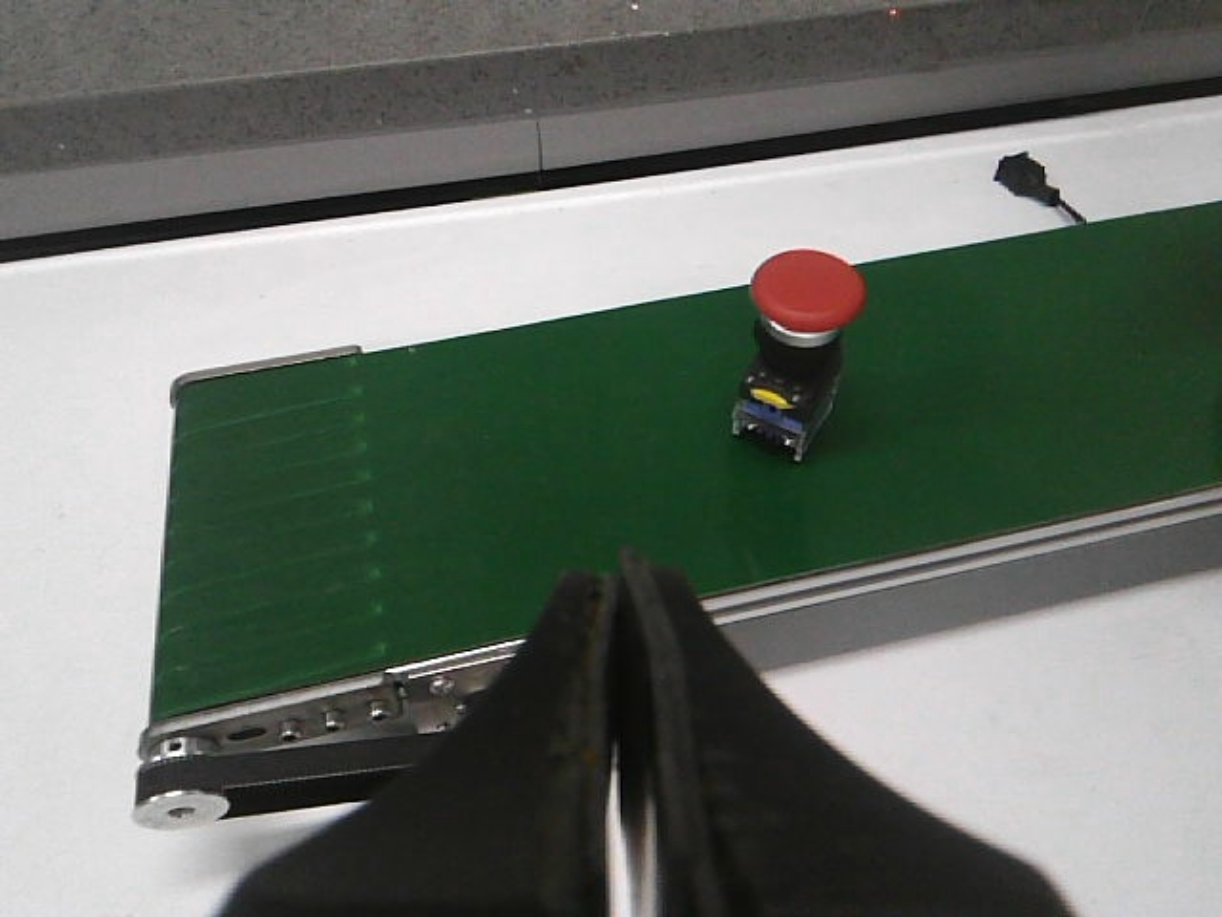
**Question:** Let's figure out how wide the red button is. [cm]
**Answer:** 3.6 cm

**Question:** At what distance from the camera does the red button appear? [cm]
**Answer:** 30.7 cm

